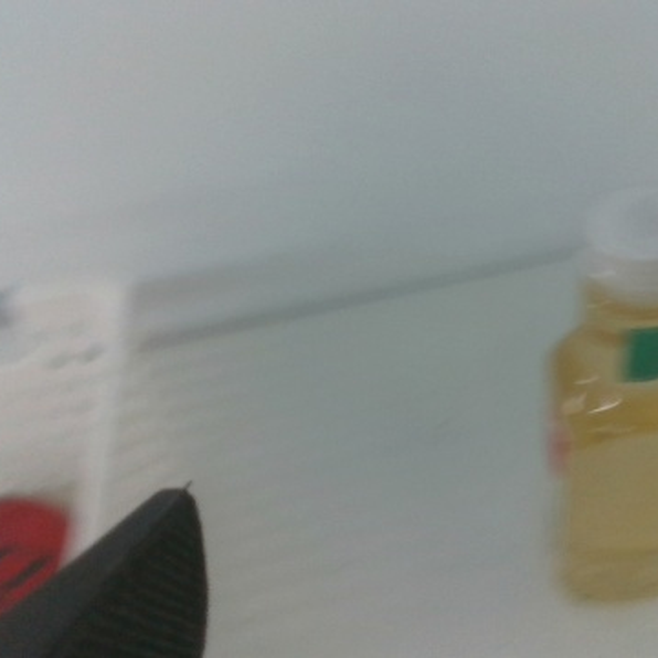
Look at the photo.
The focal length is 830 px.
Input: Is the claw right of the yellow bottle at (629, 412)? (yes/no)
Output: No
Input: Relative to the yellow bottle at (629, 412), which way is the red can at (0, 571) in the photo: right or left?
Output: Left
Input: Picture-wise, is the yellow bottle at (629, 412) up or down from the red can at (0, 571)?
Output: Up
